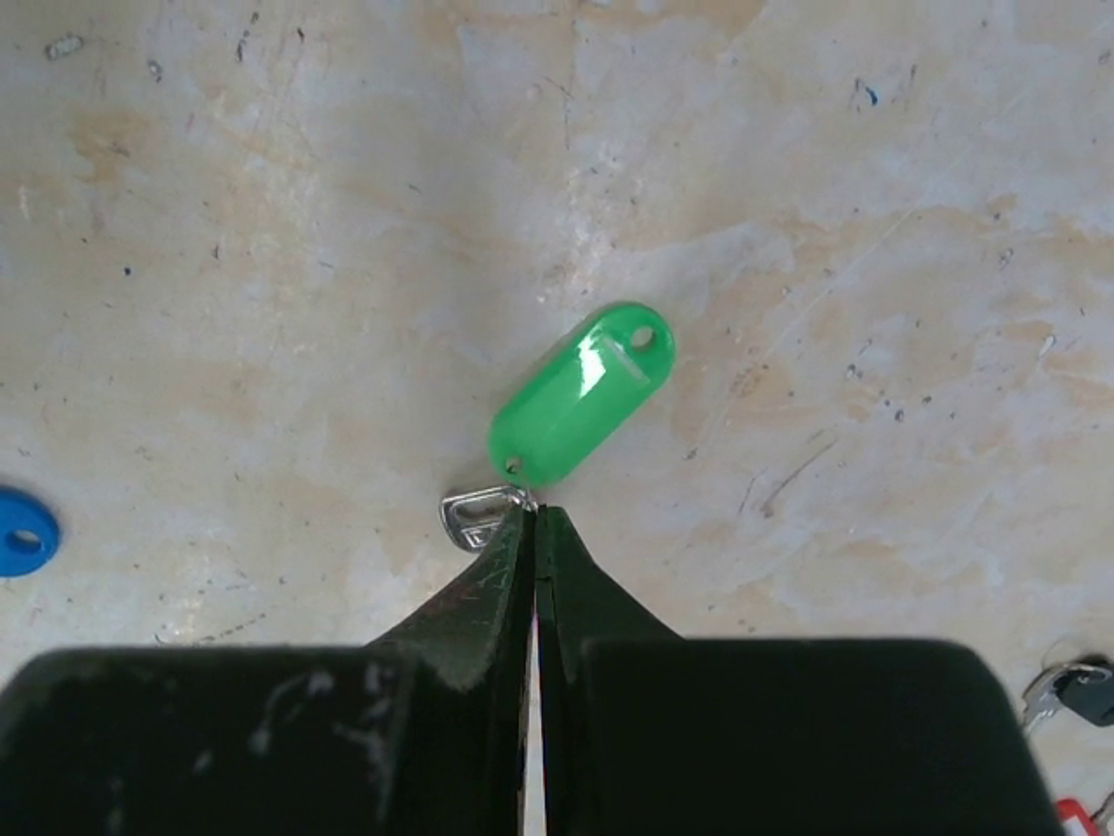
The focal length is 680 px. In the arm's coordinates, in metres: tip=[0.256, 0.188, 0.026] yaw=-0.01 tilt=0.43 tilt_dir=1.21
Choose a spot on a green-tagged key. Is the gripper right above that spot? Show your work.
Green-tagged key: at (613, 361)
Spot straight below the gripper: (532, 485)
Gap right in the picture ≈ 0.017 m
Gap up in the picture ≈ 0.031 m
Picture right, in the arm's axes = (cos(yaw), sin(yaw)) = (cos(-0.01), sin(-0.01)) = (1.000, -0.010)
Picture up, in the arm's axes = (-sin(yaw), cos(yaw)) = (0.010, 1.000)
Move = gap right × picture right + gap up × picture up = 0.017 × (1.000, -0.010) + 0.031 × (0.010, 1.000) = (0.017, 0.031) m
Target = tip + move = (0.256, 0.188) + (0.017, 0.031) = (0.273, 0.219) m
Distance to move = √(0.017² + 0.031²) = 0.035 m
Lined up (within 0.02 m)? 0.035 ≥ 0.02, so no
